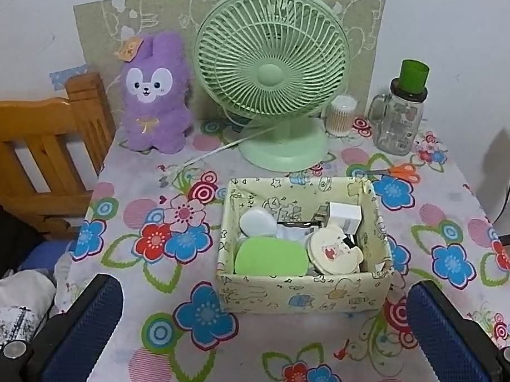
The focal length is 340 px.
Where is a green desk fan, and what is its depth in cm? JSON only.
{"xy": [272, 56], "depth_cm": 41.7}
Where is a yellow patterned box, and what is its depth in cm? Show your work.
Pixel: (293, 199)
Endpoints: (302, 178), (304, 313)
Apparent span = sqrt((304 - 302)**2 + (313 - 178)**2) = 135 px
Real span ~ 17.7 cm
Depth = focal length * real span / apparent span = 340 * 17.7 / 135 = 44.6 cm
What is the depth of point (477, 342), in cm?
6.9
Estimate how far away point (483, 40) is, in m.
0.627
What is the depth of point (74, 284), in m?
0.436
